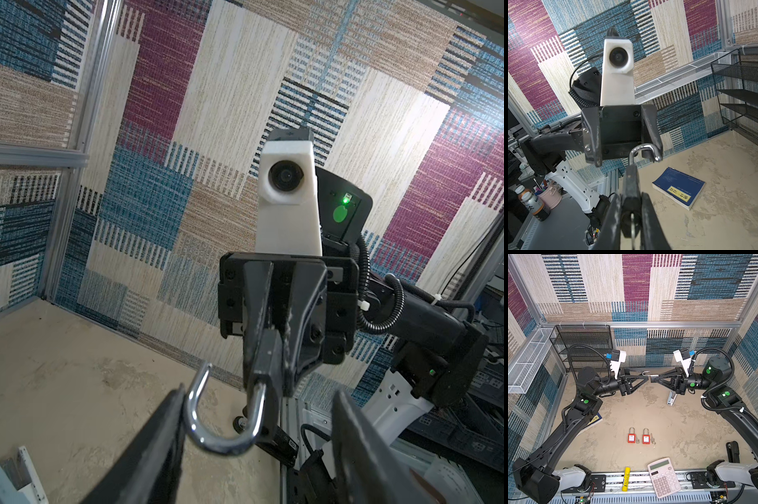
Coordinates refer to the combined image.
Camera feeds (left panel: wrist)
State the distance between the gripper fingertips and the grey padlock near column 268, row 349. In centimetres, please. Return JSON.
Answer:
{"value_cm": 2.9}
